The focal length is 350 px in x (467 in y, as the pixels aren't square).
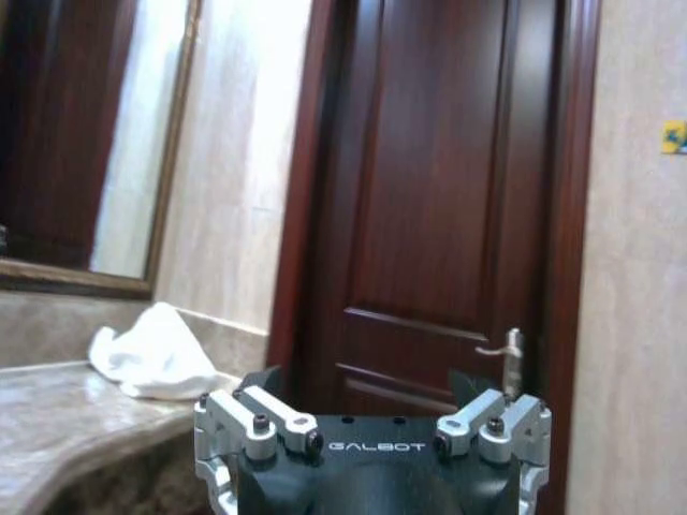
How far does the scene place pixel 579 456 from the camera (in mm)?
815

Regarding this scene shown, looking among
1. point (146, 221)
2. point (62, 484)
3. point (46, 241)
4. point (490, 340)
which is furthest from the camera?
point (46, 241)

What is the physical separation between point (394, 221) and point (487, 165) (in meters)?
0.300

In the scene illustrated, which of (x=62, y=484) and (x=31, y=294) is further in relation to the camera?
(x=31, y=294)

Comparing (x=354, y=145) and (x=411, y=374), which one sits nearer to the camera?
(x=411, y=374)

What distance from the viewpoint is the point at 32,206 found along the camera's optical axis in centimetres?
149.0

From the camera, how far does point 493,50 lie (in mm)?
1072

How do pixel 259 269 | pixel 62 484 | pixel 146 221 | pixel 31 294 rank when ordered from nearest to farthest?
pixel 62 484 → pixel 31 294 → pixel 259 269 → pixel 146 221

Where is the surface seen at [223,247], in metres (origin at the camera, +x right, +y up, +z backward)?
(-0.397, 0.038, -1.140)

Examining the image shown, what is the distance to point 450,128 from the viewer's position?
3.555ft

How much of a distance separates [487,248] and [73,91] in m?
1.714

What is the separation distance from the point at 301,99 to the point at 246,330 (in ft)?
1.837

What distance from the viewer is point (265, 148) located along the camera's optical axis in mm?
1138

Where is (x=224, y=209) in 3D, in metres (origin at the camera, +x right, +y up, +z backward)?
(-0.399, 0.131, -1.154)

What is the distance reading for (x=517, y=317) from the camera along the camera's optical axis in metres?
0.966

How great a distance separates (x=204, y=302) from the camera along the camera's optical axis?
113.3 centimetres

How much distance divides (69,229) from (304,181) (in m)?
1.052

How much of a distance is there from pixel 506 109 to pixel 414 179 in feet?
0.999

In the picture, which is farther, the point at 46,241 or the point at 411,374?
the point at 46,241

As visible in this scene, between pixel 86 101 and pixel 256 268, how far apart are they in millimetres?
1010

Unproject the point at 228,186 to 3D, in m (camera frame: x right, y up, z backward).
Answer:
(-0.390, 0.189, -1.160)

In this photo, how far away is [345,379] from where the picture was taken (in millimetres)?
1086

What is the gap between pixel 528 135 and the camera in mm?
1015
